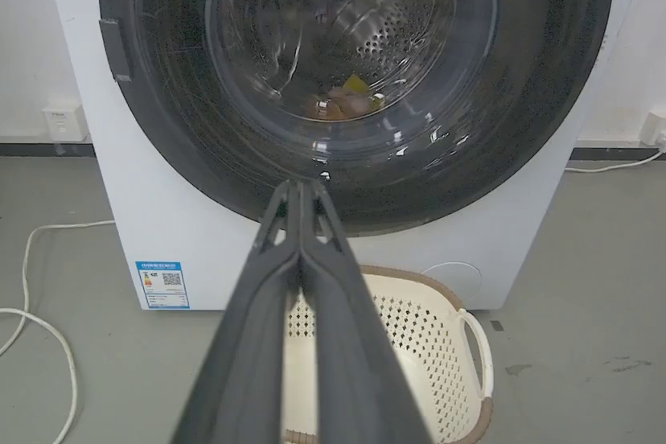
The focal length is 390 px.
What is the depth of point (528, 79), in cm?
40.6
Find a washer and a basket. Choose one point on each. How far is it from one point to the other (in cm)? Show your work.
Washer: at (345, 35), depth ≈ 45.7 cm
Basket: at (424, 317), depth ≈ 58.2 cm
Difference in the image plane ≈ 39.8 cm
Depth difference = 58.2 - 45.7 = 12.5 cm
Distance = √(difference in the image plane² + depth difference²) = √(39.8² + 12.5²) = 41.7 cm
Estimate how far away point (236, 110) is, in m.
0.472
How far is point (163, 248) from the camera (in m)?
0.581
